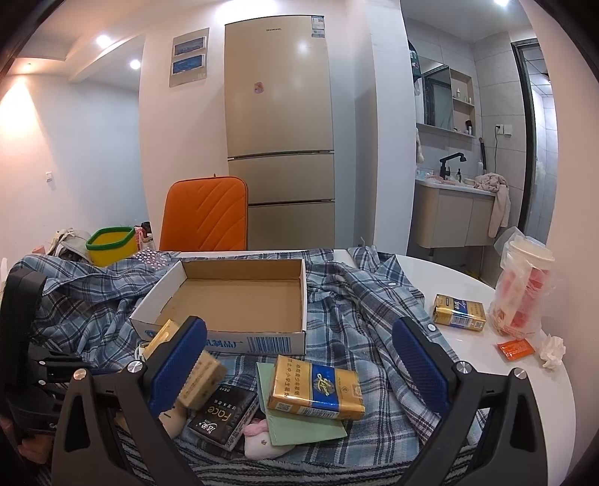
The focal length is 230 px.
- From this vantage point, how far off is the point at 271,175?
[A] 0.23 metres
[B] 1.08 metres
[C] 0.50 metres
- B
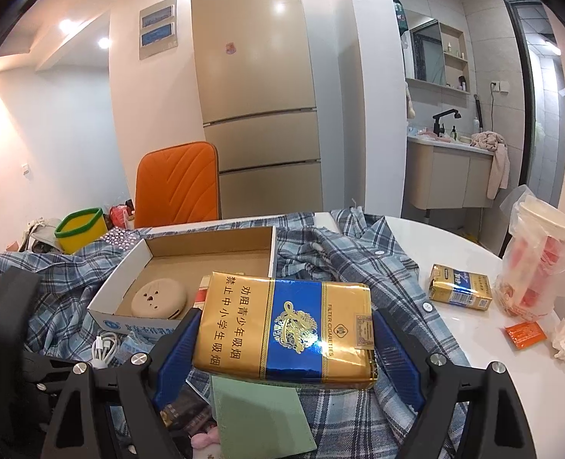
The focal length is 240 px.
- From this vantage point, how far off is the point at 322,288?
[A] 0.18 metres
[B] 0.12 metres
[C] 0.08 metres
[D] 0.27 metres
- B
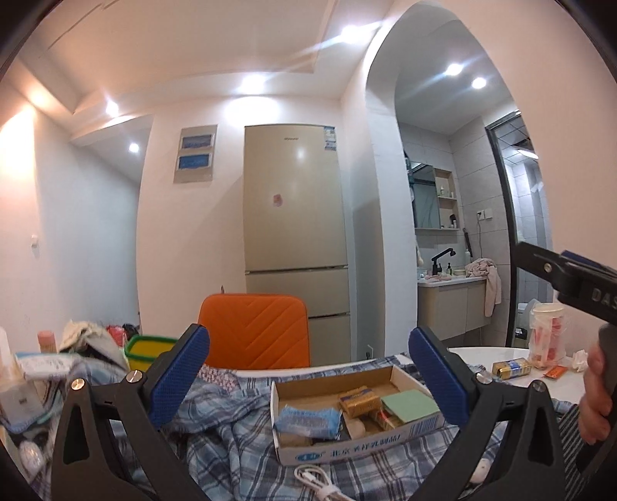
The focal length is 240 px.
- From this vantage point, how far off is the point at 232,113?
[A] 1.18 metres
[B] 1.66 metres
- B
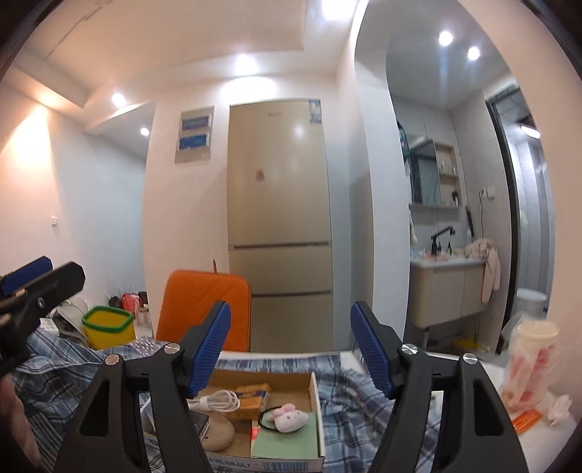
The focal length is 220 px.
- From this vantage point, how far off is the point at 326,85?
[A] 1.59 metres
[B] 3.36 metres
- A
